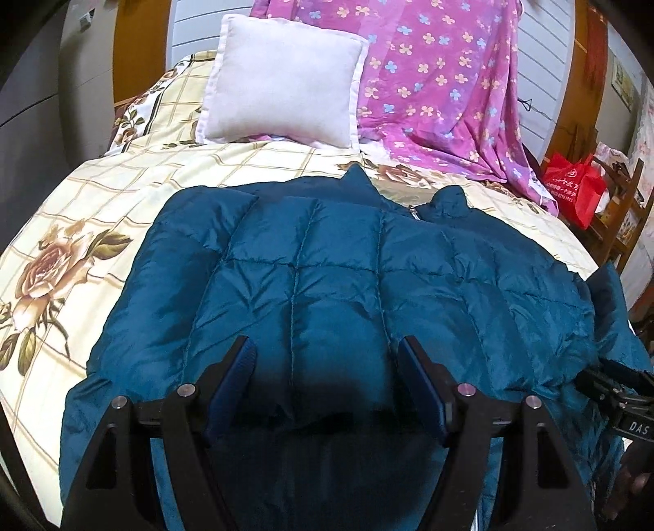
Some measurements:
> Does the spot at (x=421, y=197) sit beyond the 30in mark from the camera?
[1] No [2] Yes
[1]
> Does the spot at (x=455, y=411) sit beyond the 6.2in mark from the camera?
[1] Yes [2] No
[2]
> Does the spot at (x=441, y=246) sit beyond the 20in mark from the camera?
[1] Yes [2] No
[2]
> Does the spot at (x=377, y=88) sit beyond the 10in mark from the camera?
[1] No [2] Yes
[2]
